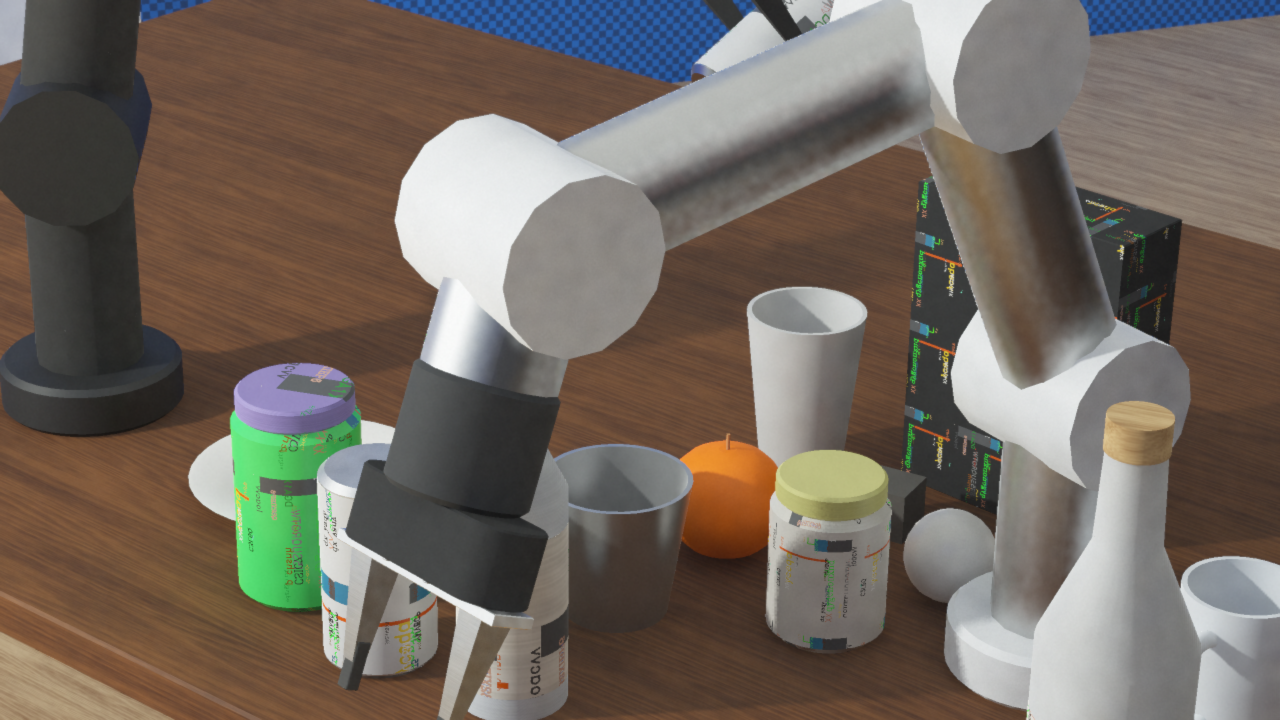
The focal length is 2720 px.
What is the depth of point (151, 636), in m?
1.60
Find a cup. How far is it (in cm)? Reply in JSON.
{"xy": [623, 544], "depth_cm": 157.6}
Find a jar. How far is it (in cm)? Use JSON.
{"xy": [828, 551], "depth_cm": 156.0}
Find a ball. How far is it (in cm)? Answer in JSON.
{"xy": [947, 552], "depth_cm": 161.8}
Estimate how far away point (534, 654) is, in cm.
150.7
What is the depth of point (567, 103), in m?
2.46
